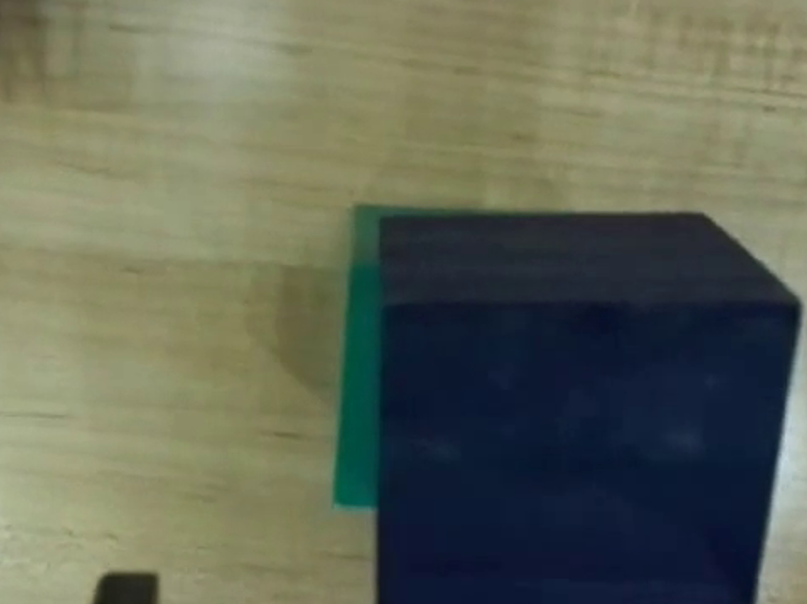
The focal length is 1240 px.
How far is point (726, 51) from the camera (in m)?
0.23
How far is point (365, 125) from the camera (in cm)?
23.4
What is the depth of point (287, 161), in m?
0.24
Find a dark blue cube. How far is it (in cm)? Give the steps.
Pixel: (590, 329)
Opposite edges: (381, 426), (780, 431)
Apparent span = sqrt((780 - 381)**2 + (431 - 426)**2) = 399 px
Actual span ~ 4.9 cm
Depth = focal length * actual span / apparent span = 1240 * 4.9 / 399 = 15.2 cm
